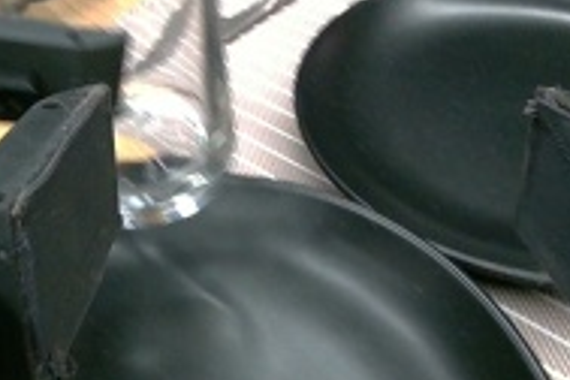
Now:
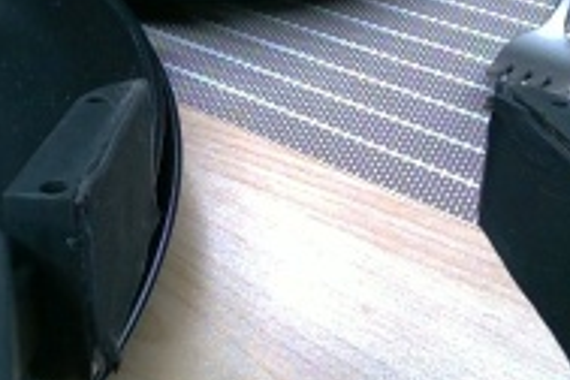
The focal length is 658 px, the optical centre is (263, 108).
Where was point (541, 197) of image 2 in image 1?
on the gripper
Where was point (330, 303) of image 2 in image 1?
out of view
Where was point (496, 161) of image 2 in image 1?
on the gripper
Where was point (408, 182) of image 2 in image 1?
out of view
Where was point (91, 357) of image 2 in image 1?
on the gripper
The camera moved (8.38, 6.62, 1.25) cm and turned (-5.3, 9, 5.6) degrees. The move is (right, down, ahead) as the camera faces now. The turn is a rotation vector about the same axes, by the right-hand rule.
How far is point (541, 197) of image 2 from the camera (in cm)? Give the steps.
In image 1: it moves with the camera, so can't triangulate
Depth by eye ≈ 8.7 cm
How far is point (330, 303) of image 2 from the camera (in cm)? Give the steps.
In image 1: out of view, so can't triangulate
Depth by eye ≈ 16.0 cm
